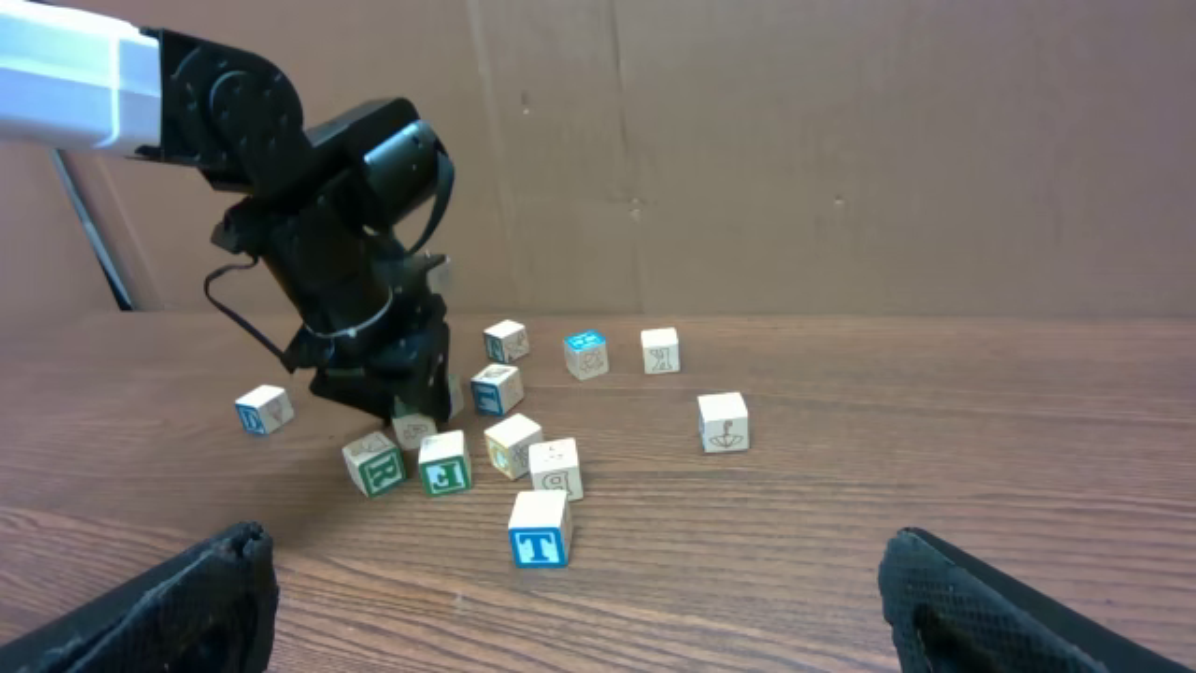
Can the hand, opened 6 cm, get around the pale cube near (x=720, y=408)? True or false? True.
